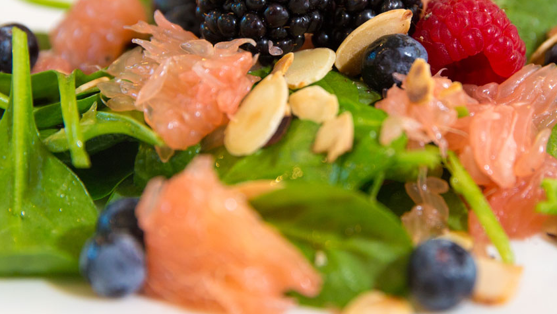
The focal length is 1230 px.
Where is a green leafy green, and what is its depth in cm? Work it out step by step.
Location: (10, 198)
Endpoints: (0, 274), (23, 33)
Size in pixels = sqrt((23 - 0)**2 + (274 - 33)**2) = 242 px
True size ~ 5.3 cm
Depth = focal length * true size / size in pixels = 1230 * 5.3 / 242 = 26.9 cm
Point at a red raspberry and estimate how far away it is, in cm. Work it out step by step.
Location: (470, 38)
Endpoints: (425, 6), (516, 70)
Size in pixels = sqrt((516 - 425)**2 + (70 - 6)**2) = 111 px
True size ~ 2.6 cm
Depth = focal length * true size / size in pixels = 1230 * 2.6 / 111 = 28.8 cm
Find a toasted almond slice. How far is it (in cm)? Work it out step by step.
Location: (257, 116)
Endpoints: (232, 155), (284, 77)
Size in pixels = sqrt((284 - 232)**2 + (155 - 77)**2) = 94 px
True size ~ 2.0 cm
Depth = focal length * true size / size in pixels = 1230 * 2.0 / 94 = 26.2 cm
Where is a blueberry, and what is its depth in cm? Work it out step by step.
Location: (440, 274)
Endpoints: (429, 309), (452, 241)
Size in pixels = sqrt((452 - 429)**2 + (309 - 241)**2) = 72 px
True size ~ 1.4 cm
Depth = focal length * true size / size in pixels = 1230 * 1.4 / 72 = 23.9 cm
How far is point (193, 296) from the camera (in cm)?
24.5
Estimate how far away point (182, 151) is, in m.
0.274
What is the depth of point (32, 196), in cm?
27.3
